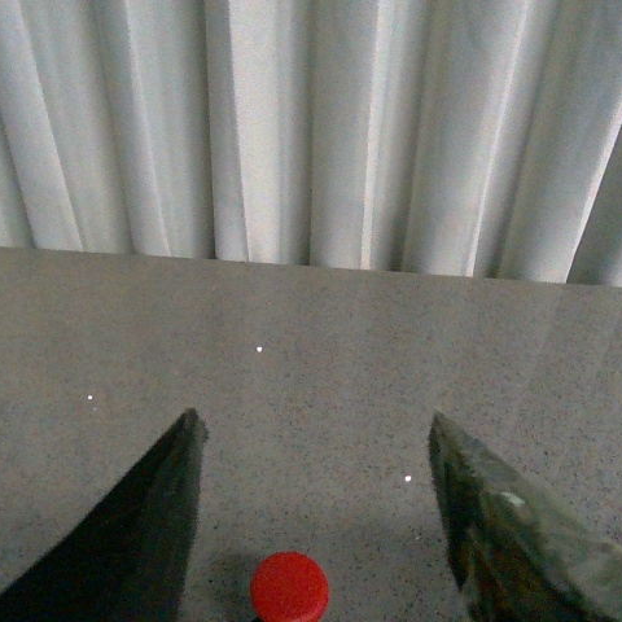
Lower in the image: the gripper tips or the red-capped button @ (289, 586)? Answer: The red-capped button @ (289, 586).
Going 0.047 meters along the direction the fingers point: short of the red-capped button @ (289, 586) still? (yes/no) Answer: Yes.
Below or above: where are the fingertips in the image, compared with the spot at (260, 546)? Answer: Above.
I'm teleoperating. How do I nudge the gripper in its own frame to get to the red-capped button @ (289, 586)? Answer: Right by 0.003 meters / down by 0.161 meters / forward by 0.070 meters.
